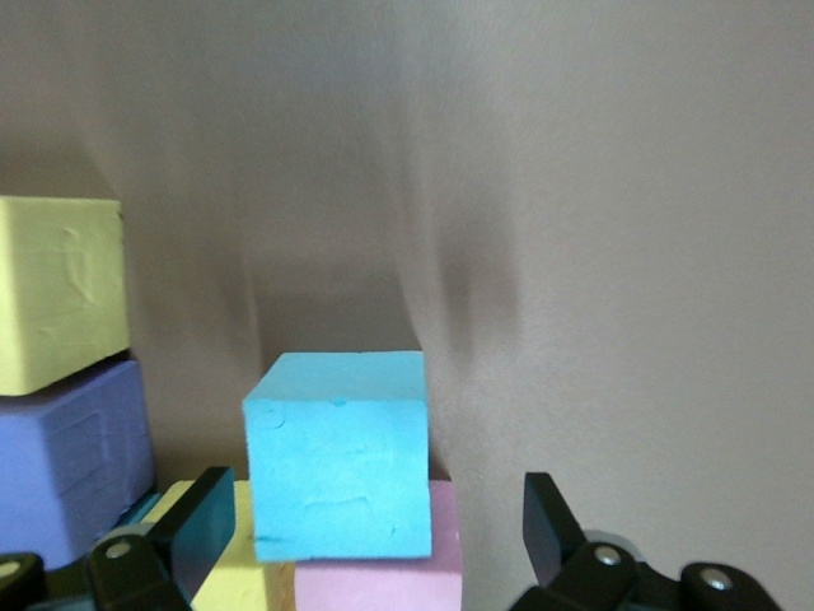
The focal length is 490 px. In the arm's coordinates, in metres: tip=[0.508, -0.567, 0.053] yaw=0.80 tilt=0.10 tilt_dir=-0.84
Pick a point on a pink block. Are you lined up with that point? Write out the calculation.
Pink block: at (351, 584)
Going straight down, the gripper lands at: (380, 497)
Error right in the picture: about -0.011 m
Error up in the picture: about -0.032 m
Picture right, in the arm's axes = (cos(yaw), sin(yaw)) = (cos(0.80), sin(0.80)) = (0.697, 0.717)
Picture up, in the arm's axes = (-sin(yaw), cos(yaw)) = (-0.717, 0.697)
Move = error right * picture right + error up * picture up = -0.011 * (0.697, 0.717) + (-0.032) * (-0.717, 0.697) = (0.015, -0.030) m
Target = tip + move = (0.508, -0.567) + (0.015, -0.030) = (0.523, -0.597) m
Length of the move = sqrt(0.015^2 + (-0.030)^2) = 0.034 m
Lined up (within 0.02 m)? 0.034 >= 0.02, so no
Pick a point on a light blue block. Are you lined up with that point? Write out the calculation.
Light blue block: at (337, 427)
Going straight down, the gripper lands at: (380, 497)
Error right in the picture: about -0.012 m
Error up in the picture: about 0.027 m
Picture right, in the arm's axes = (cos(yaw), sin(yaw)) = (cos(0.80), sin(0.80)) = (0.697, 0.717)
Picture up, in the arm's axes = (-sin(yaw), cos(yaw)) = (-0.717, 0.697)
Move = error right * picture right + error up * picture up = -0.012 * (0.697, 0.717) + 0.027 * (-0.717, 0.697) = (-0.028, 0.010) m
Target = tip + move = (0.508, -0.567) + (-0.028, 0.010) = (0.480, -0.557) m
Length of the move = sqrt((-0.028)^2 + 0.010^2) = 0.030 m
Lined up (within 0.02 m)? 0.030 >= 0.02, so no
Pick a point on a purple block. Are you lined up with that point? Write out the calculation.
Purple block: at (74, 438)
Going straight down, the gripper lands at: (380, 497)
Error right in the picture: about -0.112 m
Error up in the picture: about 0.016 m
Picture right, in the arm's axes = (cos(yaw), sin(yaw)) = (cos(0.80), sin(0.80)) = (0.697, 0.717)
Picture up, in the arm's axes = (-sin(yaw), cos(yaw)) = (-0.717, 0.697)
Move = error right * picture right + error up * picture up = -0.112 * (0.697, 0.717) + 0.016 * (-0.717, 0.697) = (-0.090, -0.069) m
Target = tip + move = (0.508, -0.567) + (-0.090, -0.069) = (0.418, -0.636) m
Length of the move = sqrt((-0.090)^2 + (-0.069)^2) = 0.113 m
Lined up (within 0.02 m)? 0.113 >= 0.02, so no
